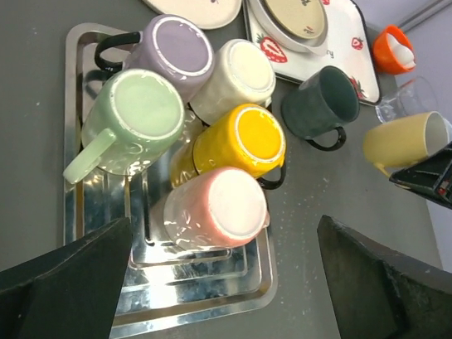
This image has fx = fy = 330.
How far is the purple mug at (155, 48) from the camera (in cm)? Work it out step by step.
Actual size: about 10.1 cm
Edges: (120, 34), (212, 71)
Apparent size = sqrt((212 - 120)^2 + (71 - 34)^2) = 99 px
Depth = focal length * actual size / apparent size = 330 * 10.1 / 99 = 33.7 cm
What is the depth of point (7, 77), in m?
0.324
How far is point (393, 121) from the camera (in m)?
0.494
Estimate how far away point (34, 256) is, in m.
0.299
